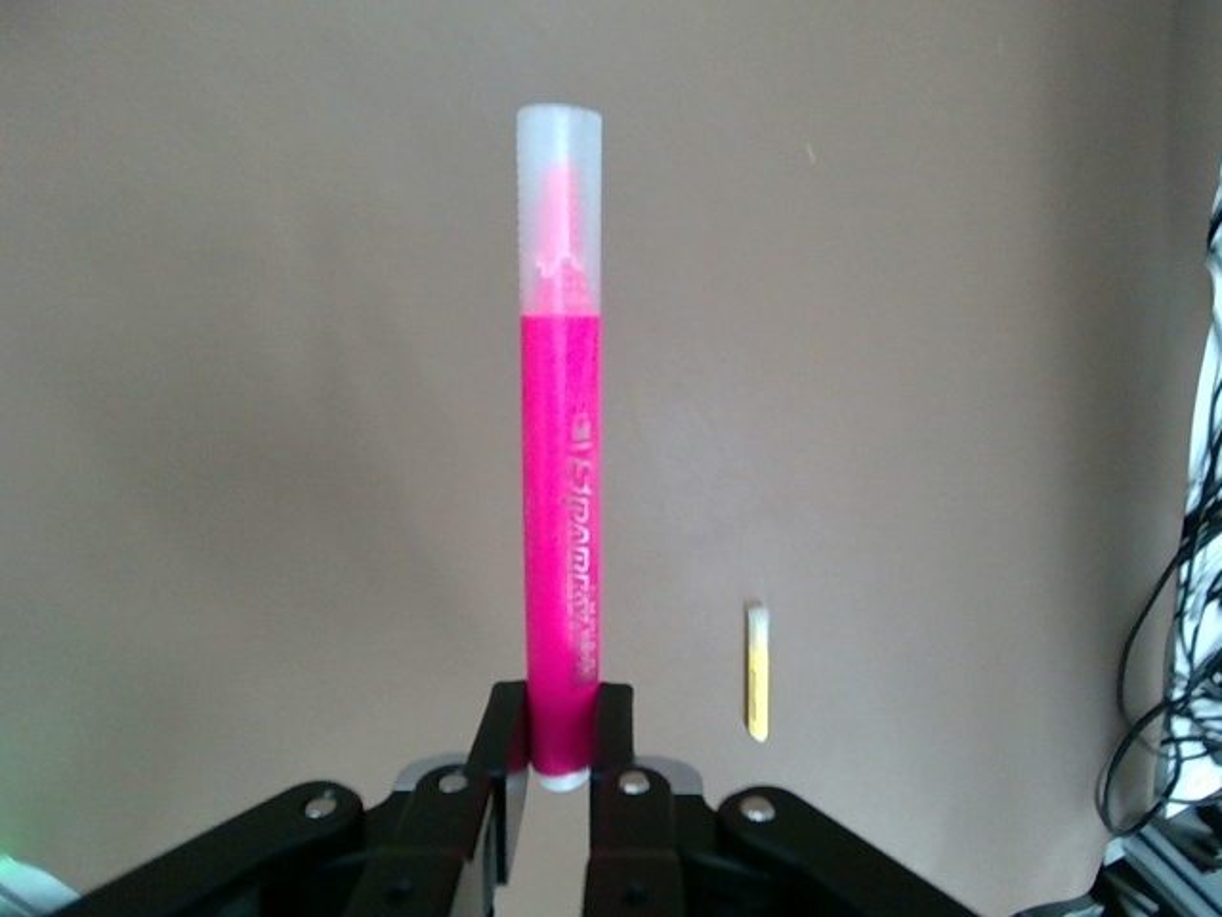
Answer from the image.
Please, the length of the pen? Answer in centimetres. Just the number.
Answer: 13
